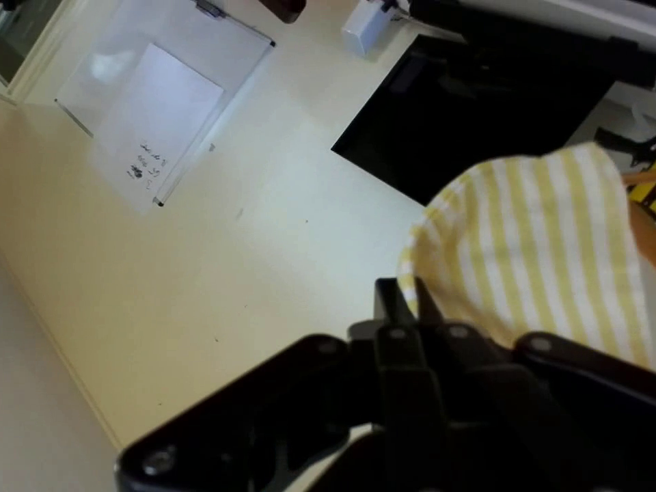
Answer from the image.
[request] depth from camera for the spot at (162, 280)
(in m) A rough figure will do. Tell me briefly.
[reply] It's roughly 2.0 m from the lens.
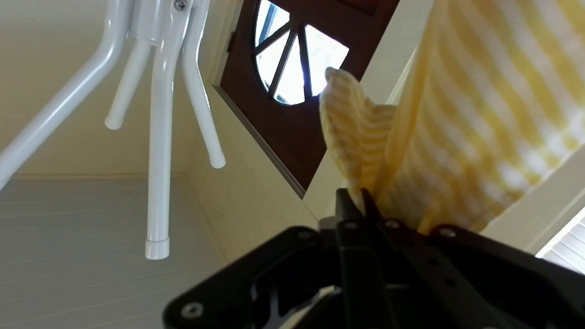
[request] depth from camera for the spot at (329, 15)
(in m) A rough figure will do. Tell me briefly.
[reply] It's roughly 1.1 m from the lens.
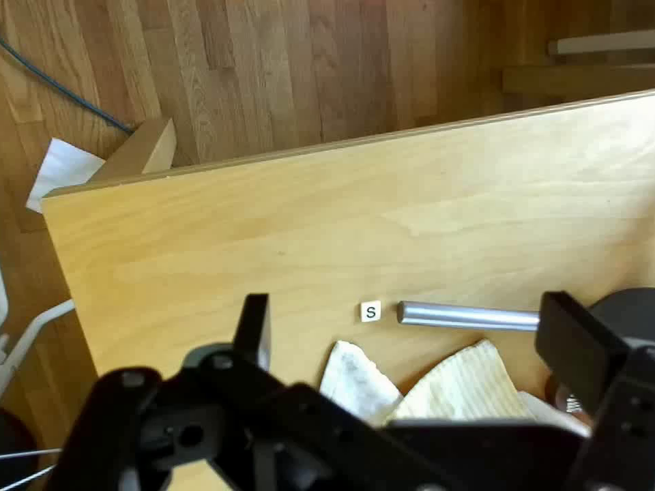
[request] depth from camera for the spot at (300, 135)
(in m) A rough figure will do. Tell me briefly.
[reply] It's roughly 1.2 m from the lens.
